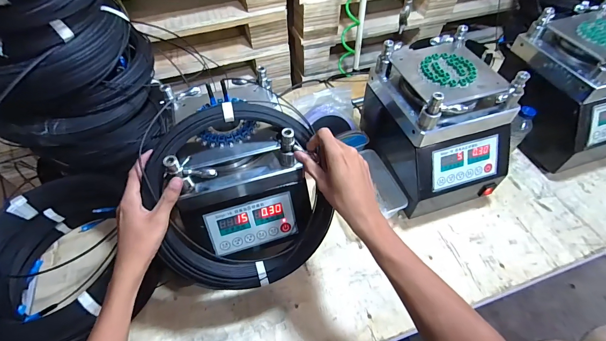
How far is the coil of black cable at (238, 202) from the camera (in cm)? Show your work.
Edges: (143, 204), (329, 204)
True span ≈ 29.9 cm
Span in the image = 329 - 143 = 186 px
Focal length ≈ 300 px
Distance = focal length · true span / span in the image = 300 · 29.9 / 186 = 48.2 cm
